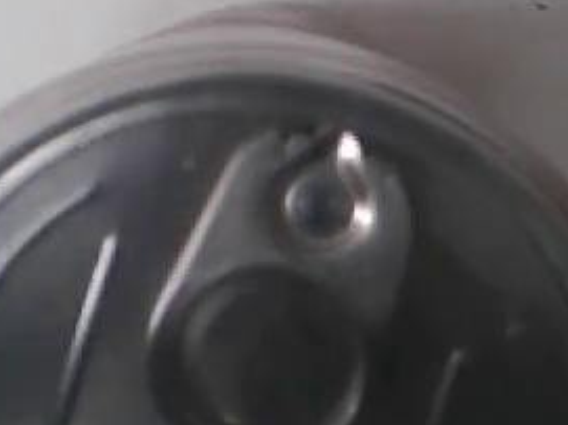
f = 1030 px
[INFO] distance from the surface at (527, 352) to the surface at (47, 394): 0.042 m.
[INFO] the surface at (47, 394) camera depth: 0.094 m.
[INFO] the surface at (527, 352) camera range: 0.093 m.
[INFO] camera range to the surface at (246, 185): 0.089 m.
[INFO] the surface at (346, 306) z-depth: 0.092 m.
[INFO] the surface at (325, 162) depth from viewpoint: 0.088 m.
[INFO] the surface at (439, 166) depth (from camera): 0.087 m.
